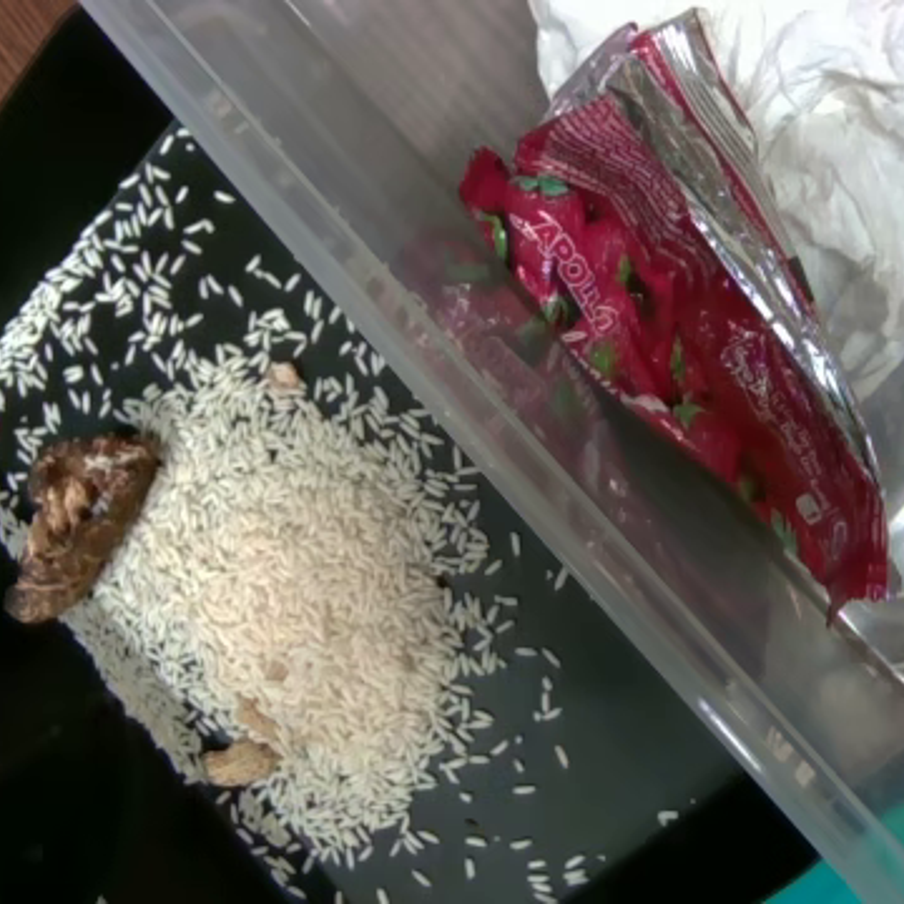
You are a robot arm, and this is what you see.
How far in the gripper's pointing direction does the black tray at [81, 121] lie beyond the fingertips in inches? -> About 6.8 inches, forward only.
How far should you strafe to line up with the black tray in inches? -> From here, 4.9 inches left.
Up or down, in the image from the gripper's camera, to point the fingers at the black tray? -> Direction: up.
